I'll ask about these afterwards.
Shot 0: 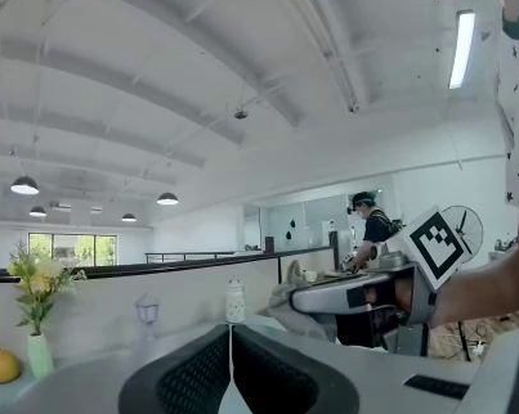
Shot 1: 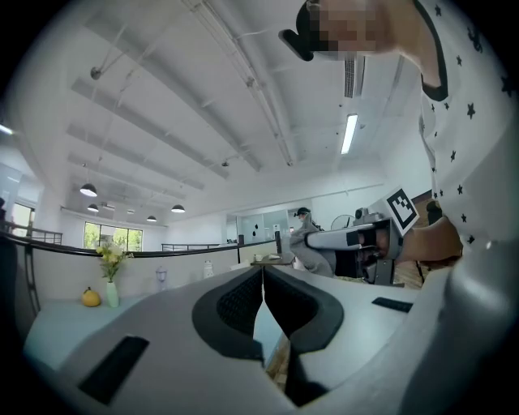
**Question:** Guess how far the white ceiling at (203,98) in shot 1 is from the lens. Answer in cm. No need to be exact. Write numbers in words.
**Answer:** One hundred eighty-one centimetres.

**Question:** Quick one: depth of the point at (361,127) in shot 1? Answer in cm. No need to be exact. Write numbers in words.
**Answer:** Two hundred sixteen centimetres.

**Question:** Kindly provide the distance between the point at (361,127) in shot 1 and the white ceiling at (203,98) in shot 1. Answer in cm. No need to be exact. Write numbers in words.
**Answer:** Three hundred fifty-nine centimetres.

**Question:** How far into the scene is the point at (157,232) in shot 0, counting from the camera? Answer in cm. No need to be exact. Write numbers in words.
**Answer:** Five hundred twenty-nine centimetres.

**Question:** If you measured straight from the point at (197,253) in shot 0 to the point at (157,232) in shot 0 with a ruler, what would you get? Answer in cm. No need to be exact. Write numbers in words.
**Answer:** One hundred fifty-seven centimetres.

